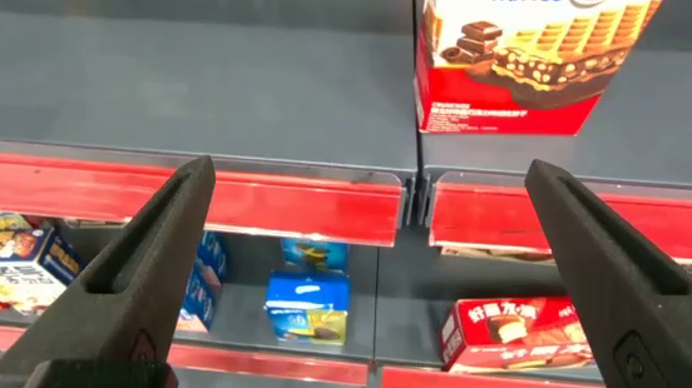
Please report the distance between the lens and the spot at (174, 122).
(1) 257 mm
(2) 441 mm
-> 1
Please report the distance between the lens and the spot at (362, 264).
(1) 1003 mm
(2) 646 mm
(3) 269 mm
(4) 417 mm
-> 2
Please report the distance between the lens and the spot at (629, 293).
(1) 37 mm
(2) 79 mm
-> 2
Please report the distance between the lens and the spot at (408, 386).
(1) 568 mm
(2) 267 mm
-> 1
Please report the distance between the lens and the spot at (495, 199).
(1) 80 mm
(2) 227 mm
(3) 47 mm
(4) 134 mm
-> 2
